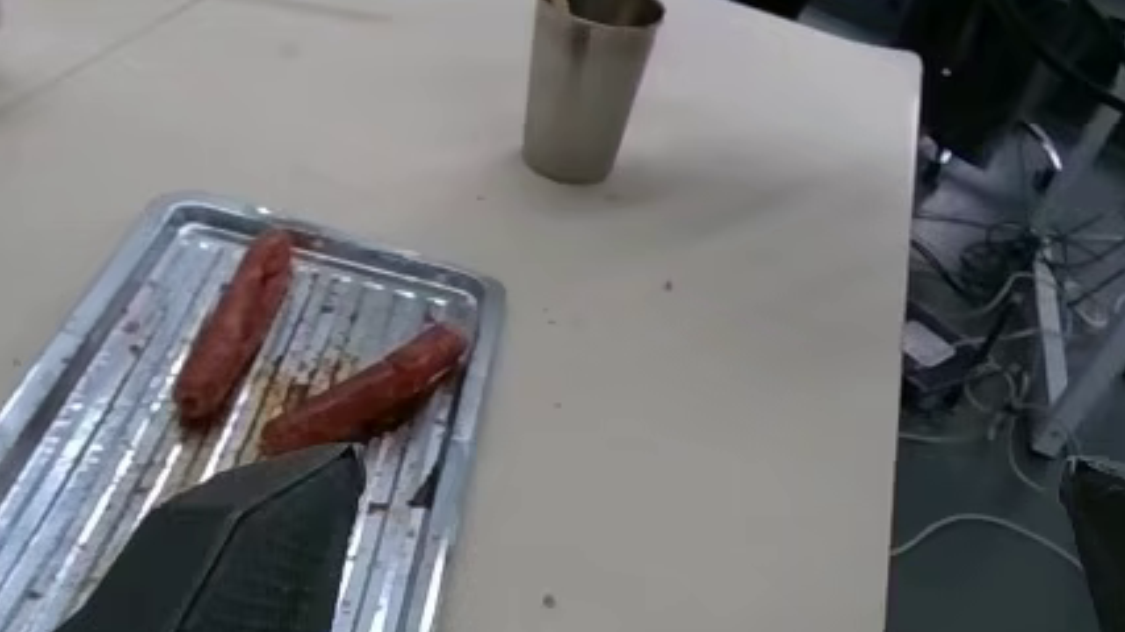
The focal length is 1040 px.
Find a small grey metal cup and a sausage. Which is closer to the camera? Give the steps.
Small grey metal cup: pixel (588, 56), depth ≈ 46.3 cm
Sausage: pixel (238, 325), depth ≈ 35.3 cm
Compare the depths: 35.3 < 46.3
Closer: sausage
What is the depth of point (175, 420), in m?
0.333
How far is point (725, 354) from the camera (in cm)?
43.5
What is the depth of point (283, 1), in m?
0.576
